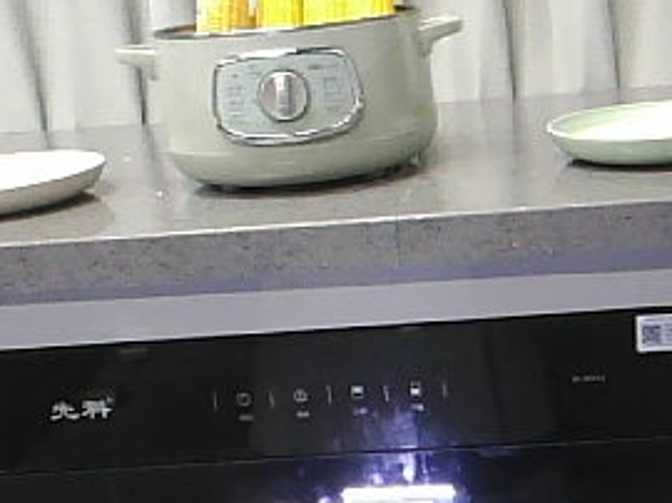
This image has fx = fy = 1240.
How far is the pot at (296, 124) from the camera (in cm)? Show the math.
Real size ~ 12.6 cm
Endpoints: (288, 27), (301, 184)
Apparent size = sqrt((301 - 288)**2 + (184 - 27)**2) = 158 px
Distance from the camera = focal length * real size / apparent size = 1240 * 12.6 / 158 = 98.9 cm
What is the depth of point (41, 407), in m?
1.025
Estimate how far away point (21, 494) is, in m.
1.053
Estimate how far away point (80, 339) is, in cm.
100.1
